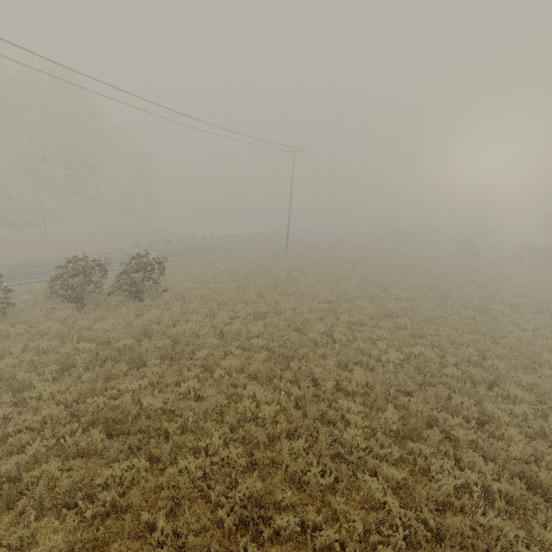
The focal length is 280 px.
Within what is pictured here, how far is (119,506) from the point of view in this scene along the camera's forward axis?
515cm

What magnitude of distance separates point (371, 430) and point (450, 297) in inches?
600

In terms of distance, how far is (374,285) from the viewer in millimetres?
20484

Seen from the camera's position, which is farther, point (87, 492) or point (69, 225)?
point (69, 225)

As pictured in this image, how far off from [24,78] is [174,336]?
33804 mm

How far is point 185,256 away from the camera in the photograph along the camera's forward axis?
27.7m

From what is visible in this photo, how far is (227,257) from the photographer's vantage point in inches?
1105

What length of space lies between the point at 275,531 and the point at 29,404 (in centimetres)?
696

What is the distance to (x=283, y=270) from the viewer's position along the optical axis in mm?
23984

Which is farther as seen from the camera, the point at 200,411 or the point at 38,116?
the point at 38,116

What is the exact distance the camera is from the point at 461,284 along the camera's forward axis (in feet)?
75.0

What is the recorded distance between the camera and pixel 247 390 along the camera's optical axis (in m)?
8.19

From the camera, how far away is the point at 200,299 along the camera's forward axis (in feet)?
51.8

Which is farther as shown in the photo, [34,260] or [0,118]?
[0,118]

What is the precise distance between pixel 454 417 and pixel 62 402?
430 inches

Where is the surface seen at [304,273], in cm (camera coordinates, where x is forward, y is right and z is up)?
(2330, 244, 18)

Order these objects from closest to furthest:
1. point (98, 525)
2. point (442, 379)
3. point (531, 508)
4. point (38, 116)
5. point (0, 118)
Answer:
point (98, 525) → point (531, 508) → point (442, 379) → point (0, 118) → point (38, 116)

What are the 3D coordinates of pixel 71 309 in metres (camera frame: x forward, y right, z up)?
(13.24, -9.83, -1.59)

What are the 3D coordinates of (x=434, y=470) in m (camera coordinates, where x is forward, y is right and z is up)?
(5.96, 3.42, -4.20)

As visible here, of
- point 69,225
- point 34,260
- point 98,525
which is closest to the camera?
point 98,525
